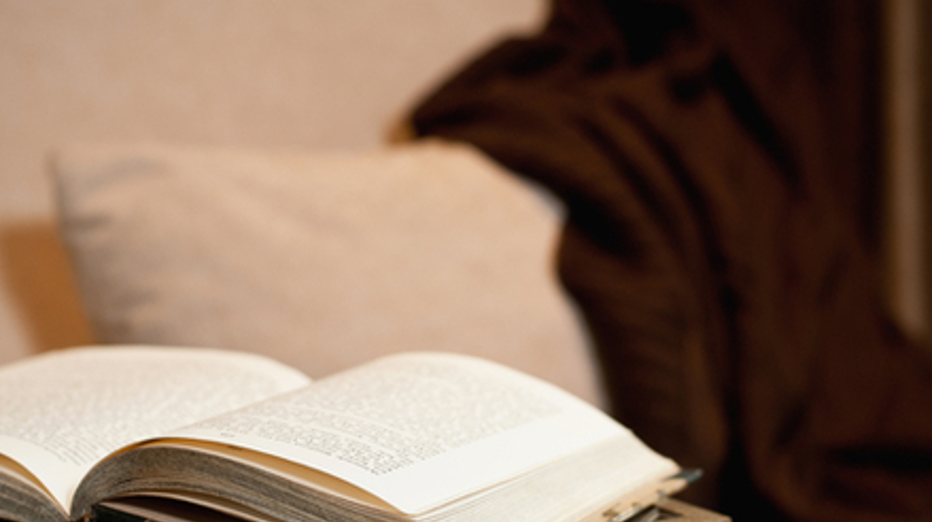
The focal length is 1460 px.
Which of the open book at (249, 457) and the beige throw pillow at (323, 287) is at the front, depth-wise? The open book.
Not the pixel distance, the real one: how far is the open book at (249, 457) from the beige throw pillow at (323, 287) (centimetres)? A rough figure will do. 30 cm.
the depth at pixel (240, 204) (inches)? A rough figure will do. 28 in.
